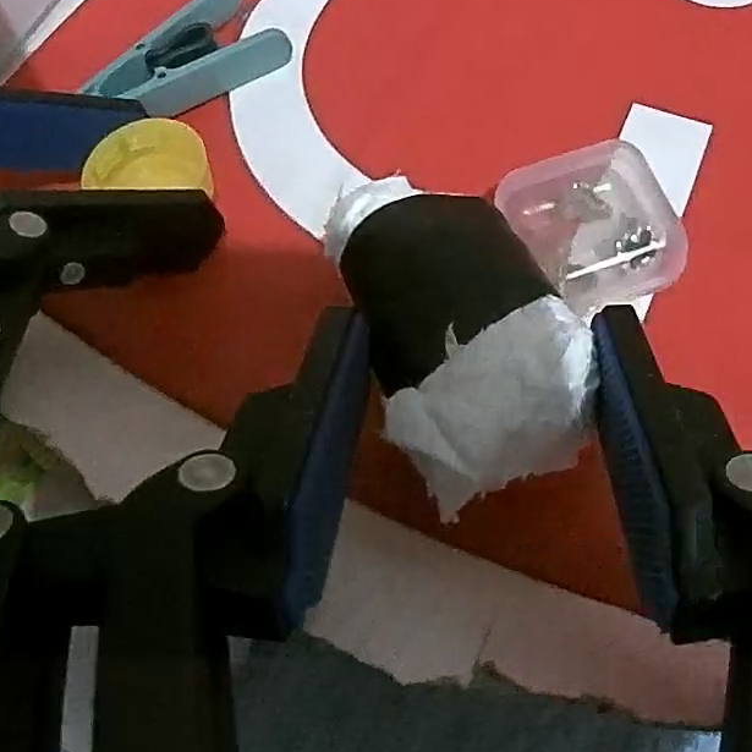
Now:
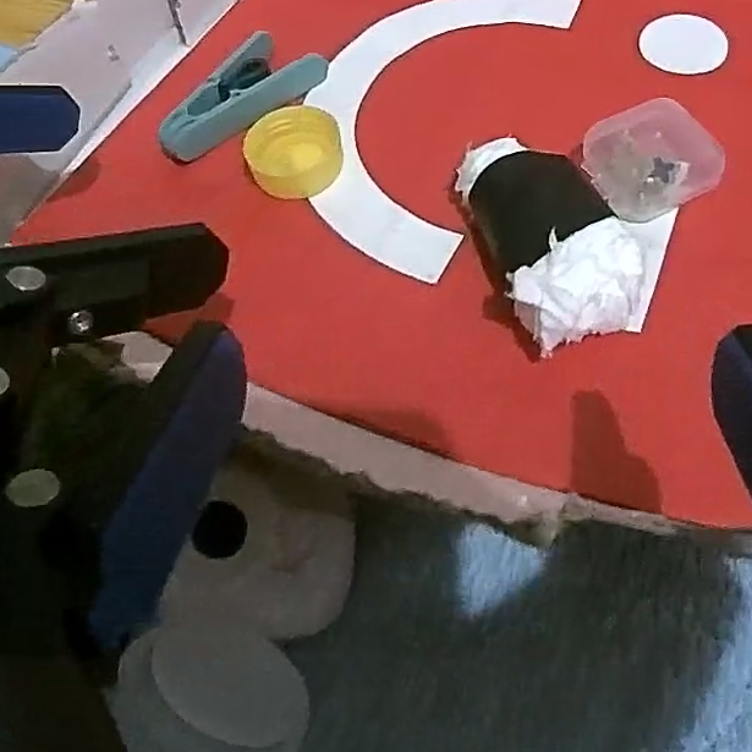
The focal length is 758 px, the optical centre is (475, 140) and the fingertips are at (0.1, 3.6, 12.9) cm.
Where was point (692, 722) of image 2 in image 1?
out of view
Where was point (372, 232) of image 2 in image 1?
[312, 193]
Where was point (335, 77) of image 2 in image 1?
out of view
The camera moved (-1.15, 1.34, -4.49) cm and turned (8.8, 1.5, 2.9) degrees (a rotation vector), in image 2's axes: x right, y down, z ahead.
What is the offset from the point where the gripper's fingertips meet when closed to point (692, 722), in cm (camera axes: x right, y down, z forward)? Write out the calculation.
In image 1: out of view, so can't triangulate
Depth by eye ≈ 11.7 cm
Right of the camera ≈ 4.5 cm
Down from the camera ≈ 12.0 cm
Offset = (right, down, depth) - fingertips = (4.5, 12.0, 11.7) - (0.1, 3.6, 12.9) = (4.4, 8.4, -1.2) cm
Between the fingers? no
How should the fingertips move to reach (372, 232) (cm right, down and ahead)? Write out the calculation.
In image 1: (312, 193)
Lens distortion: small
Without the rotation = (312, 193) rotated by (-8.8, -1.5, -2.9) degrees = (293, 322)
Shift in y = 322 - 232 = 90 px
Pixels from centre = 322 - 140 = 182 px
Depth = (focal length * move down - pixels from centre * move ahead) / shift = (758 * 1.34 - 182 * (-4.49)) / 90 = (1015.72 - (-817.18)) / 90 = 1832.9 / 90 = 20.4 cm
Right of the camera = (x - centre x) * depth / focal length = (372 - 475) * 20.4 / 758 = -2.8 cm
Down from the camera = (y - centre y) * depth / focal length = (232 - 140) * 20.4 / 758 = 2.5 cm
Offset = (right, down, depth) - fingertips = (-2.8, 2.5, 20.4) - (0.1, 3.6, 12.9) = (-2.9, -1.1, 7.5) cm
Between the fingers? no
